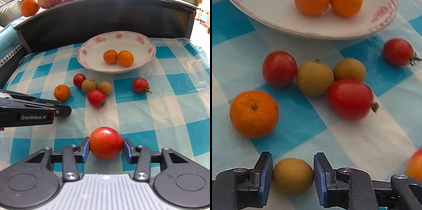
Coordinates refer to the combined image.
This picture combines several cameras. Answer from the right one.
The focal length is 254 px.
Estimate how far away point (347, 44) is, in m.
0.235
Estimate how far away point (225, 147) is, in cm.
16.8
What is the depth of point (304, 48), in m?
0.224
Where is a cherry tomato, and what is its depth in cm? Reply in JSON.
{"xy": [279, 68], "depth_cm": 18.3}
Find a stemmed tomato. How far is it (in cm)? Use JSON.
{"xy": [398, 51], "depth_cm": 21.6}
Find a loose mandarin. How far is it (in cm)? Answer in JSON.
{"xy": [254, 113], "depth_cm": 15.9}
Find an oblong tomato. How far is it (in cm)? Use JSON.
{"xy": [349, 99], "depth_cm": 18.0}
